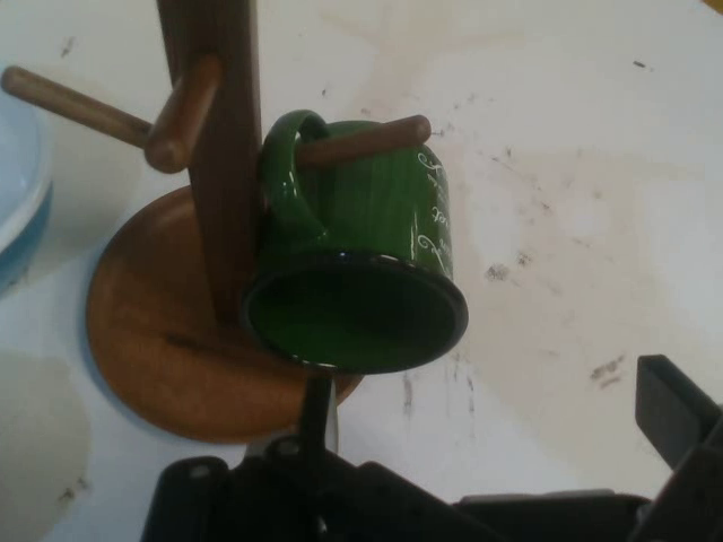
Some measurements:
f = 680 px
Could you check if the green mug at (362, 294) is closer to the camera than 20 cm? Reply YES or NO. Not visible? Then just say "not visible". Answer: NO
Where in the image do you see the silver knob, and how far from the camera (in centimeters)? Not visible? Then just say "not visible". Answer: not visible
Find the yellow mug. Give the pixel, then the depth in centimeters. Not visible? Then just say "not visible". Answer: not visible
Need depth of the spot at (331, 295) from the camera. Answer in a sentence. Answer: The depth is 31.0 cm.
